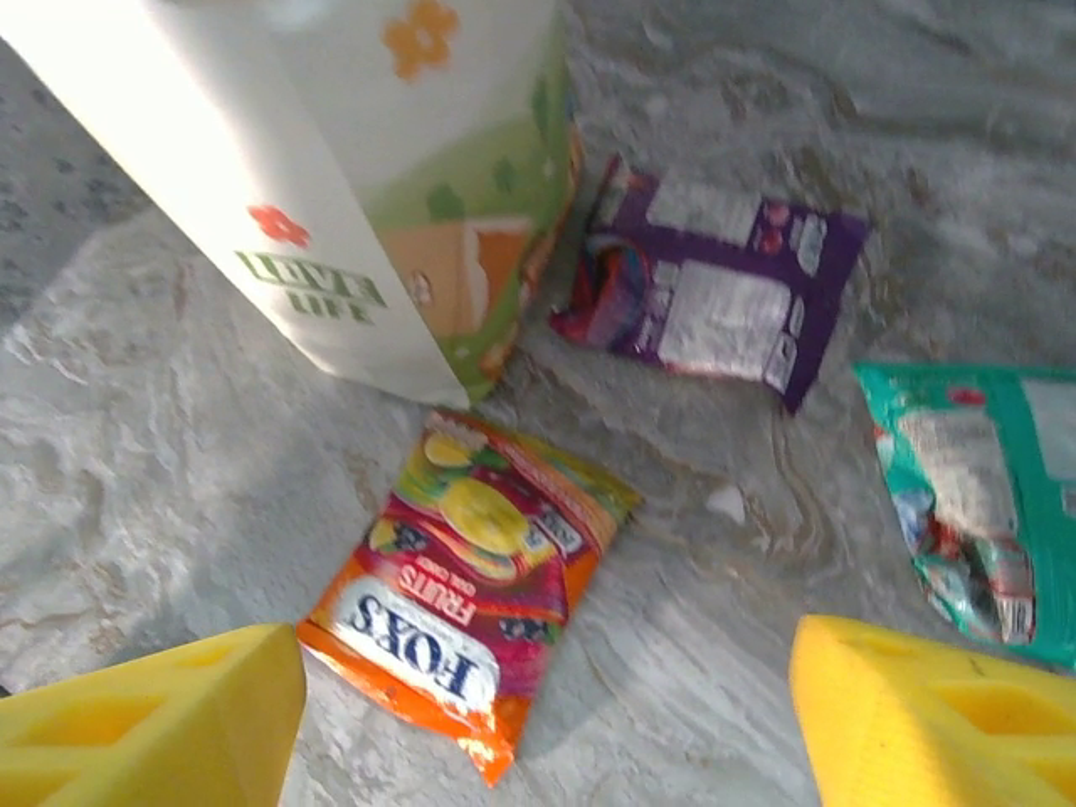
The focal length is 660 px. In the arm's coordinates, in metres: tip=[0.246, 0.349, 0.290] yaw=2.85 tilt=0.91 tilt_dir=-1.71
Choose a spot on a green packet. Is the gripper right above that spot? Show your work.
Green packet: pixel (972, 441)
Spot straight below the gripper: (646, 703)
Gap right in the picture ~ 0.162 m
Gap up in the picture ~ 0.106 m
Picture right, in the arm's axes = (cos(yaw), sin(yaw)) = (cos(2.85), sin(2.85)) = (-0.958, 0.287)
Picture up, in the arm's axes = (-sin(yaw), cos(yaw)) = (-0.287, -0.958)
Move = gap right * picture right + gap up * picture up = 0.162 * (-0.958, 0.287) + 0.106 * (-0.287, -0.958) = (-0.186, -0.055) m
Target = tip + move = (0.246, 0.349) + (-0.186, -0.055) = (0.060, 0.294) m
Distance to move = sqrt((-0.186)**2 + (-0.055)**2) = 0.194 m
Lined up (within 0.02 m)? 0.194 >= 0.02, so no
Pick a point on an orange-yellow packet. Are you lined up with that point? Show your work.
Orange-yellow packet: pixel (443, 617)
Spot straight below the gripper: (646, 703)
Gap right in the picture ~ -0.097 m
Gap up in the picture ~ 0.040 m
Picture right, in the arm's axes = (cos(yaw), sin(yaw)) = (cos(2.85), sin(2.85)) = (-0.958, 0.287)
Picture up, in the arm's axes = (-sin(yaw), cos(yaw)) = (-0.287, -0.958)
Move = gap right * picture right + gap up * picture up = -0.097 * (-0.958, 0.287) + 0.040 * (-0.287, -0.958) = (0.081, -0.066) m
Target = tip + move = (0.246, 0.349) + (0.081, -0.066) = (0.327, 0.283) m
Distance to move = sqrt(0.081**2 + (-0.066)**2) = 0.104 m
Lined up (within 0.02 m)? 0.104 >= 0.02, so no
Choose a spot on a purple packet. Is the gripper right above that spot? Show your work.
Purple packet: pixel (700, 278)
Spot straight below the gripper: (646, 703)
Gap right in the picture ~ 0.051 m
Gap up in the picture ~ 0.220 m
Picture right, in the arm's axes = (cos(yaw), sin(yaw)) = (cos(2.85), sin(2.85)) = (-0.958, 0.287)
Picture up, in the arm's axes = (-sin(yaw), cos(yaw)) = (-0.287, -0.958)
Move = gap right * picture right + gap up * picture up = 0.051 * (-0.958, 0.287) + 0.220 * (-0.287, -0.958) = (-0.112, -0.196) m
Target = tip + move = (0.246, 0.349) + (-0.112, -0.196) = (0.134, 0.153) m
Distance to move = sqrt((-0.112)**2 + (-0.196)**2) = 0.226 m
Lined up (within 0.02 m)? 0.226 >= 0.02, so no
